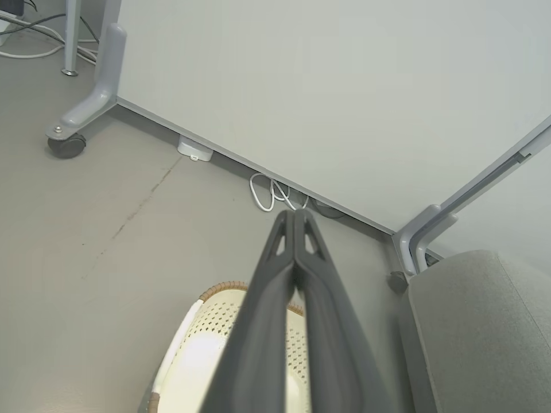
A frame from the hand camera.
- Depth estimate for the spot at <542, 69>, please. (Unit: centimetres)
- The spot at <542, 69> sits about 54.3 cm away.
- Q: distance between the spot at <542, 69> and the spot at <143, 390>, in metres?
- Roughly 0.993 m in a straight line.
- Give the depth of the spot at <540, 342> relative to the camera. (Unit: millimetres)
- 407 mm.
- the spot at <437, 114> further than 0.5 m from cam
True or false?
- True
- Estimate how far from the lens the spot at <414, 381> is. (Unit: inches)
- The spot at <414, 381> sits about 22.6 in away.
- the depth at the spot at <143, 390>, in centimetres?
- 44.2 cm, roughly.
